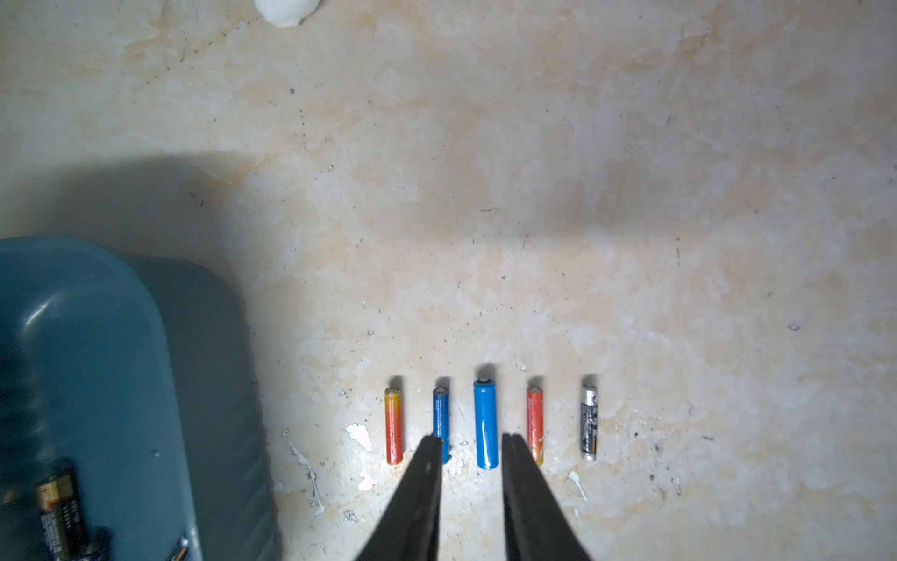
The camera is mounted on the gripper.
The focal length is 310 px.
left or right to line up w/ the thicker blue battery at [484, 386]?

right

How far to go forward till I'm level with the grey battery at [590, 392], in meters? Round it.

0.08m

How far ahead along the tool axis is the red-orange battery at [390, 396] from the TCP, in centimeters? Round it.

8cm

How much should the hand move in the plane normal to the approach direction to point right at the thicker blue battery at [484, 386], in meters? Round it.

0.02m to the right, 0.05m down

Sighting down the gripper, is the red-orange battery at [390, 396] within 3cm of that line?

no

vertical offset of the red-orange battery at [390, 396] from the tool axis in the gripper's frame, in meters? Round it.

0.06m down

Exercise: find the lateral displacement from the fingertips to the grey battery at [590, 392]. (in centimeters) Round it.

8cm to the right

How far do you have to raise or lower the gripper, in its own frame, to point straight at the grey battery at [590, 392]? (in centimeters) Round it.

6cm down

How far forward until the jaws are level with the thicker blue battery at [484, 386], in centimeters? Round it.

8cm

